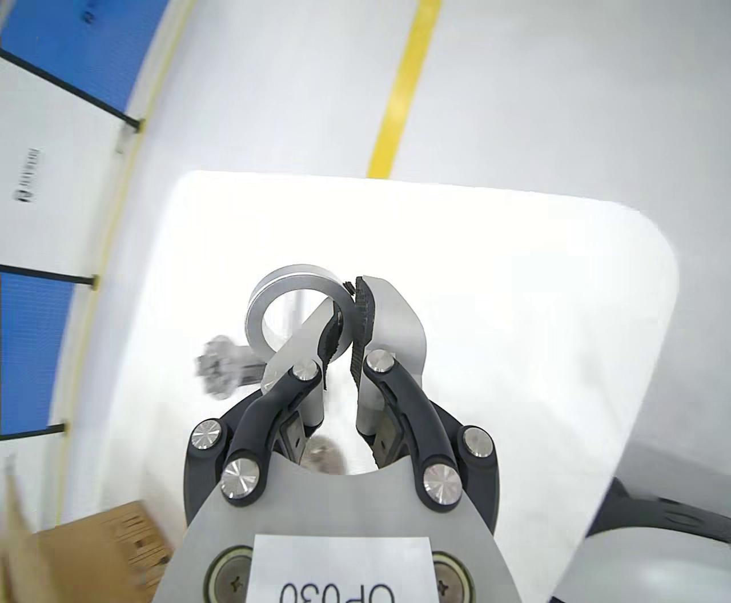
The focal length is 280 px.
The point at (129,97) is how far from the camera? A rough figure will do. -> 226 centimetres
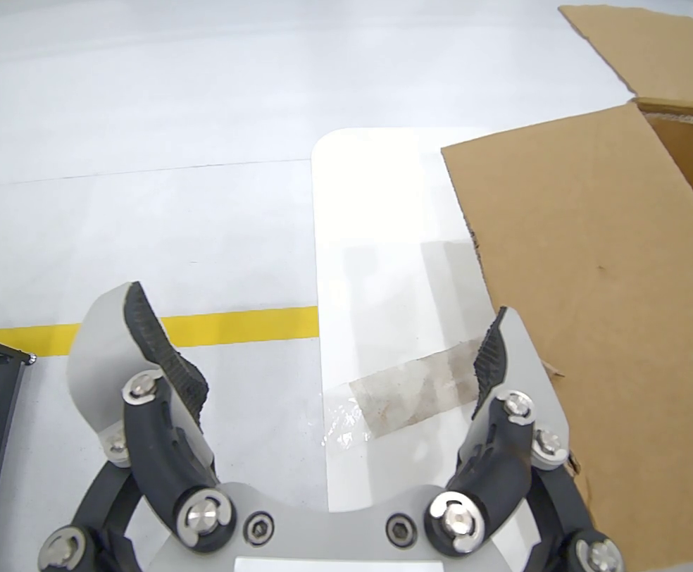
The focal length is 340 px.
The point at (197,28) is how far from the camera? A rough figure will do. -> 160 centimetres
